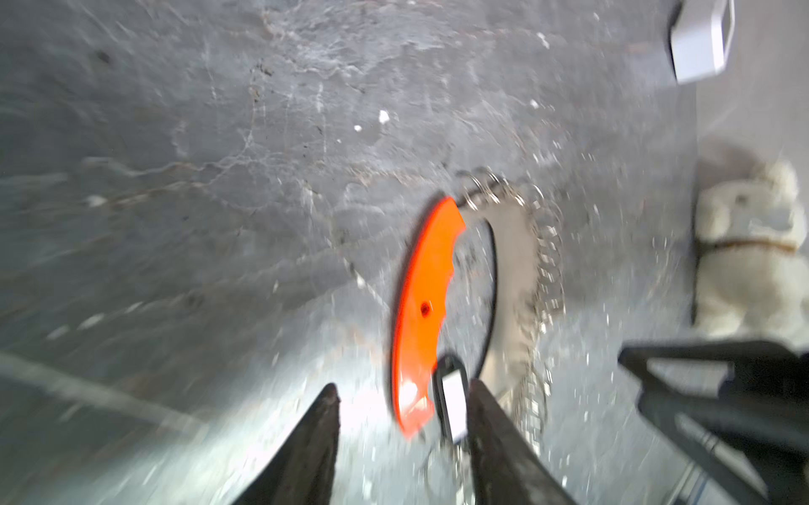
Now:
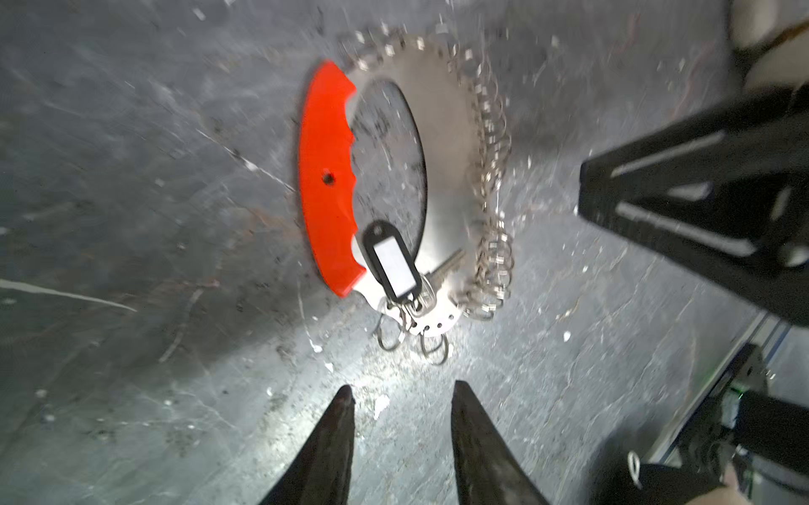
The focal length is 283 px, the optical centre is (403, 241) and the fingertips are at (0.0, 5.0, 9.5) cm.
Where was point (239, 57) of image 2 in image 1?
[378, 174]
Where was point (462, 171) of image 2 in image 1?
[520, 312]
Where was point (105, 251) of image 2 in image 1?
[199, 357]
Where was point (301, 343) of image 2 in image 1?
[355, 478]
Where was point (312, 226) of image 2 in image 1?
[399, 357]
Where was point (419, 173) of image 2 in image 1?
[488, 308]
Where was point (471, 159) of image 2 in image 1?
[528, 302]
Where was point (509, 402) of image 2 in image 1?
out of view
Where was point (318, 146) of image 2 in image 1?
[425, 278]
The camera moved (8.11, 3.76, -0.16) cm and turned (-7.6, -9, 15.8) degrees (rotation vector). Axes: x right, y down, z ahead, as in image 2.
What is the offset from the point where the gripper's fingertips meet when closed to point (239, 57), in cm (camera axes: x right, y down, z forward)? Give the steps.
Match in image 1: (378, 174)
Lens distortion: small
Without the rotation = (378, 174) rotated by (7.6, 9, -15.8) degrees = (399, 137)
Parallax in x = 399 - 239 = 160 px
Pixels from centre = 399 - 403 = -4 px
Depth = (focal length × move right - pixels from centre × move ahead) / parallax = (283 × 8.11 - (-4) × (-0.16)) / 160 = (2295.13 - 0.64) / 160 = 2294.49 / 160 = 14.3 cm
Right of the camera ≈ -8.3 cm
Down from the camera ≈ -8.6 cm
Offset = (right, down, depth) - fingertips = (-8.3, -8.6, 14.3) - (0.0, 5.0, 9.5) = (-8.3, -13.6, 4.8) cm
Between the fingers? no
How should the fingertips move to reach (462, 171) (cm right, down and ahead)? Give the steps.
Match in image 1: (520, 312)
Lens distortion: small
Without the rotation = (520, 312) rotated by (7.6, 9, -15.8) degrees = (584, 235)
Parallax in x = 584 - 462 = 122 px
Pixels from centre = 584 - 403 = 181 px
Depth = (focal length × move right - pixels from centre × move ahead) / parallax = (283 × 8.11 - 181 × (-0.16)) / 122 = (2295.13 - (-28.96)) / 122 = 2324.09 / 122 = 19.0 cm
Right of the camera ≈ 4.0 cm
Down from the camera ≈ -4.4 cm
Offset = (right, down, depth) - fingertips = (4.0, -4.4, 19.0) - (0.0, 5.0, 9.5) = (4.0, -9.4, 9.5) cm
Between the fingers? no
